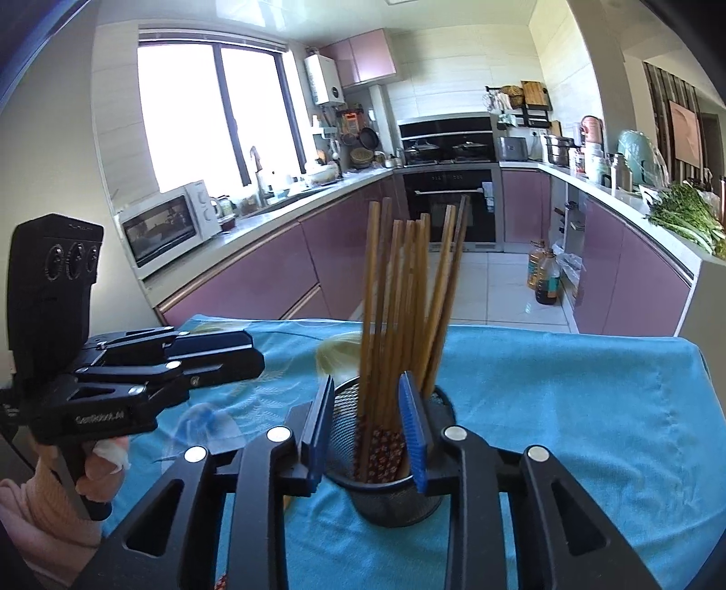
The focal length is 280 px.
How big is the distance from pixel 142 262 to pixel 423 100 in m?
2.652

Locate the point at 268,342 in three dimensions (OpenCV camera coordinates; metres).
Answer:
(-0.138, 0.041, 0.388)

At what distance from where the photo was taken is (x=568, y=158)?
124.3cm

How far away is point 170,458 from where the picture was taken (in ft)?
0.789

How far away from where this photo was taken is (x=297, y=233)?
1115mm

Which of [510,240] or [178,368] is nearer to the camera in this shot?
[178,368]

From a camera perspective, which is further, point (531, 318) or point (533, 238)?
point (533, 238)

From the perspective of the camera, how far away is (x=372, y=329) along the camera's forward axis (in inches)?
6.98

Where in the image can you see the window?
(213,114)

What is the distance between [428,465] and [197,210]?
41.82 inches

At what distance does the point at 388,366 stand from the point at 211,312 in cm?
74.5

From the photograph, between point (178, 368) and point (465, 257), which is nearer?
point (178, 368)

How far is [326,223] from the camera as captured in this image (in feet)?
4.338

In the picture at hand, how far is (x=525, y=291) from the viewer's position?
5.312 ft

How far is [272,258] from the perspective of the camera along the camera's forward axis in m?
0.989

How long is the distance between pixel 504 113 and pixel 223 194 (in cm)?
241.3

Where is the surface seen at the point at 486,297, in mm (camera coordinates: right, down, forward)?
(782, -109, 1665)

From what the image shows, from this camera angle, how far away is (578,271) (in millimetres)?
1124

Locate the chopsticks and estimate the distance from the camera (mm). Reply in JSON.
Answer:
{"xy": [409, 295], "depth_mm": 170}
